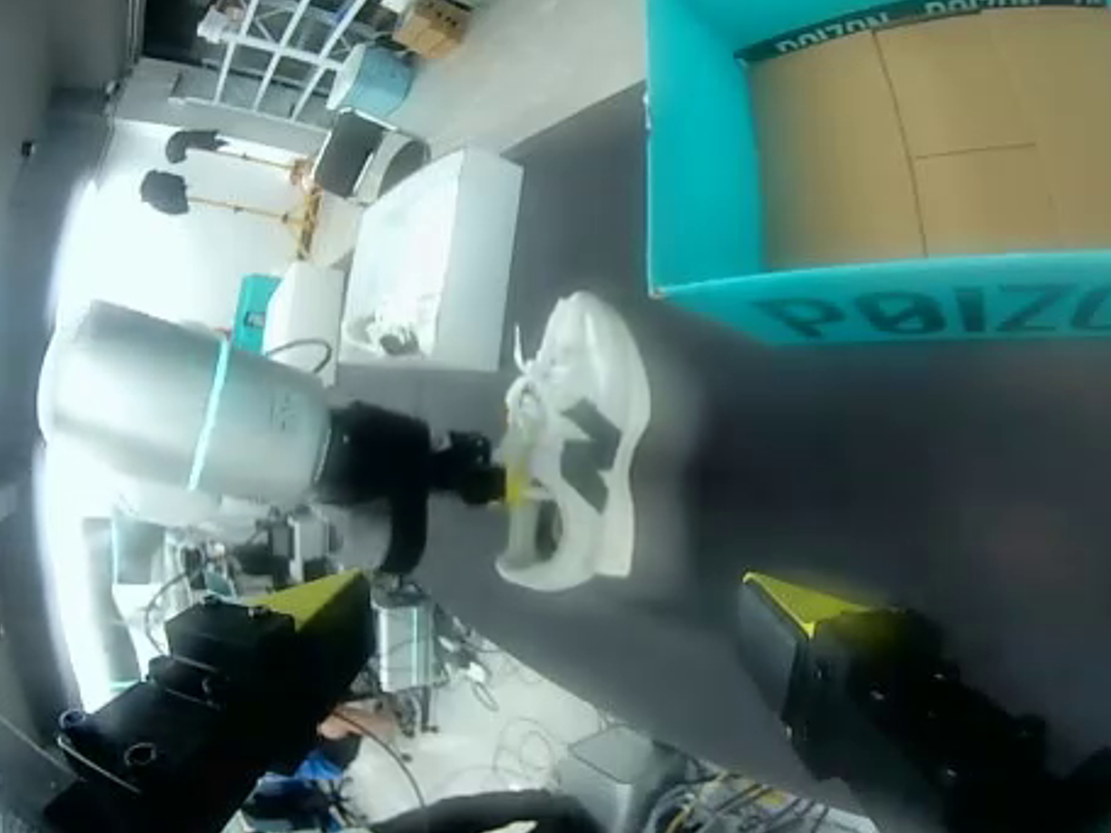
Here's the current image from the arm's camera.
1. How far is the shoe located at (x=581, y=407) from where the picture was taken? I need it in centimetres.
45.7 centimetres
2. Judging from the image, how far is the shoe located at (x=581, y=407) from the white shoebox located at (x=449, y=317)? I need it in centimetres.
24.2 centimetres
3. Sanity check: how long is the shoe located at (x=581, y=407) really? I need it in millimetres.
275 millimetres
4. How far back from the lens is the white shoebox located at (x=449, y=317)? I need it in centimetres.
61.2 centimetres
